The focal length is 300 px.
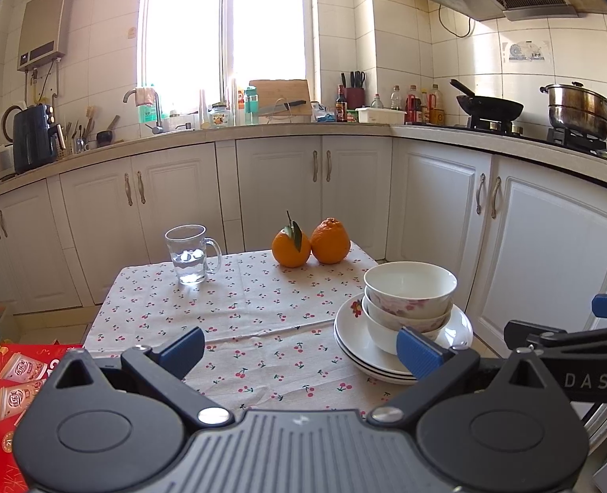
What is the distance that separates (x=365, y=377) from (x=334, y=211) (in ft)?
3.71

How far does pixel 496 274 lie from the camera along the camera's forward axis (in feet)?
2.81

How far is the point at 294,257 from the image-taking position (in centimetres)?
57.0

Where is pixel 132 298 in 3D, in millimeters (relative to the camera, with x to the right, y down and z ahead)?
(-317, 94, 477)

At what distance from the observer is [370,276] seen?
342 mm

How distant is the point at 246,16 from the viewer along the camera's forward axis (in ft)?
4.55

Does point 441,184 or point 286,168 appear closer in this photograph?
point 441,184

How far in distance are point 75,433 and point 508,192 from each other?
40.44 inches

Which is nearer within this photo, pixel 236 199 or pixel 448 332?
pixel 448 332

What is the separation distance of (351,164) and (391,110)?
0.36 metres

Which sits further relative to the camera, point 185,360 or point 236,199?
point 236,199

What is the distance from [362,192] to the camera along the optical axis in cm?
141.0

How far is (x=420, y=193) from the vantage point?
1.21 m

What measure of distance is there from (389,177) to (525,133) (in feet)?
2.45

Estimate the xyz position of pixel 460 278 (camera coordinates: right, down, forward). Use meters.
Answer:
(0.614, 0.119, 1.036)

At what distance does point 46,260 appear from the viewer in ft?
3.40

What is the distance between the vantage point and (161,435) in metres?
0.04

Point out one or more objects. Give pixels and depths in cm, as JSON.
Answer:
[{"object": "cherry-print counter", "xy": [265, 302], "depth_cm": 47.9}]
